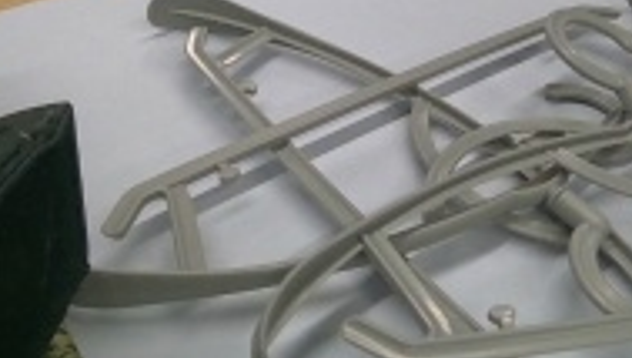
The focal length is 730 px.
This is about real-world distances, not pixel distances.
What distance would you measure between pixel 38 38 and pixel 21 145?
14.78 inches

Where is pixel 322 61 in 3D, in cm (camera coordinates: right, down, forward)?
(0.4, -6.9, 42.2)

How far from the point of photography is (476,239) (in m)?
0.332

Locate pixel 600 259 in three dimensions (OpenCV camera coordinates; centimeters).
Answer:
(12.6, 3.5, 32.7)

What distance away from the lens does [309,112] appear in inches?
14.08

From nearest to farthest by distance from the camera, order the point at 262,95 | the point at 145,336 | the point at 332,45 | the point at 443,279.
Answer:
the point at 145,336 → the point at 443,279 → the point at 262,95 → the point at 332,45

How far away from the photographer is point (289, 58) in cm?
42.2

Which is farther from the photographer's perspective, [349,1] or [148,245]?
[349,1]

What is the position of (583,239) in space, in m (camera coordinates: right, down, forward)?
(0.111, 0.024, 0.305)

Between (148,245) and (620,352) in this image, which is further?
(148,245)

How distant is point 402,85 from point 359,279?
12.0 centimetres

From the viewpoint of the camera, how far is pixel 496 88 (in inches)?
16.28

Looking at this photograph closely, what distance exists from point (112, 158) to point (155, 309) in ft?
0.303

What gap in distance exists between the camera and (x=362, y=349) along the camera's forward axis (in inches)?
10.59

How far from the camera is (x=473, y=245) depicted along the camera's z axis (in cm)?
33.0

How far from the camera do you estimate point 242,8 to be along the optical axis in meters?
0.421

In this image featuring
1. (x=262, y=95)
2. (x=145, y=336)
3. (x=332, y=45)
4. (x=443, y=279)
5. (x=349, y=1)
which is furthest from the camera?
(x=349, y=1)

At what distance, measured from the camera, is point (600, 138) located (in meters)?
0.362

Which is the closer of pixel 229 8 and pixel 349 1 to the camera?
pixel 229 8

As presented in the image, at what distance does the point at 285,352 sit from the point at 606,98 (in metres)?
0.239

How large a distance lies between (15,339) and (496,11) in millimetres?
441

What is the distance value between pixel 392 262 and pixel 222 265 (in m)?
0.072

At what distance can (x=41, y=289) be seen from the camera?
0.084m
